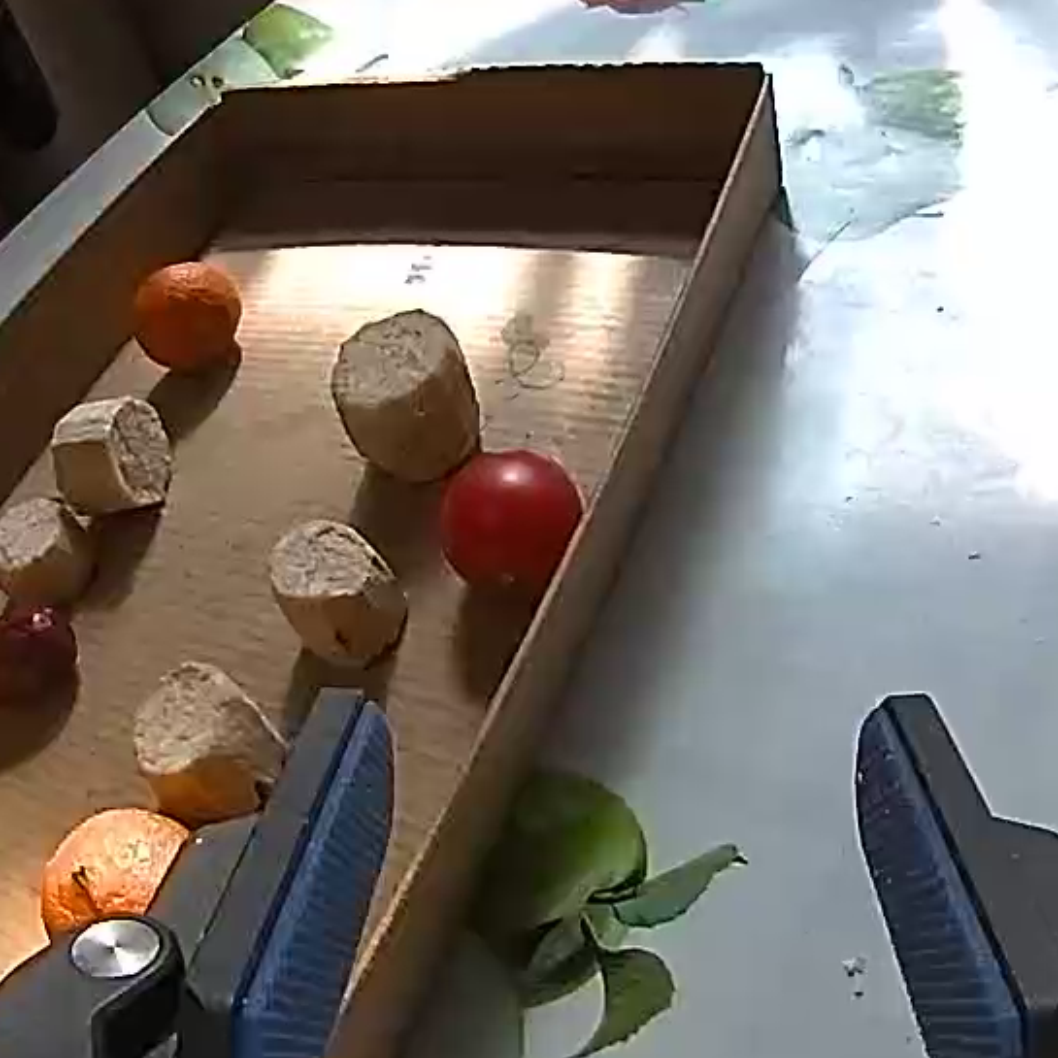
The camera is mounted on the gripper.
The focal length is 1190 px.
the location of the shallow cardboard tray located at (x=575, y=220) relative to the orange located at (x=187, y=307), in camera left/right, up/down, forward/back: 107 millimeters right, 26 millimeters up and 23 millimeters forward
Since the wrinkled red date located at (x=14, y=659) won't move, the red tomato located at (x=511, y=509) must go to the left in the image to meet it.
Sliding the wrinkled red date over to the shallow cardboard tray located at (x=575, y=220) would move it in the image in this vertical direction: up.
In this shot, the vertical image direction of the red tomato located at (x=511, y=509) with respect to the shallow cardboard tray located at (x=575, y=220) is down.
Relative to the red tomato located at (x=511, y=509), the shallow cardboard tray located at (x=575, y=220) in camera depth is farther.
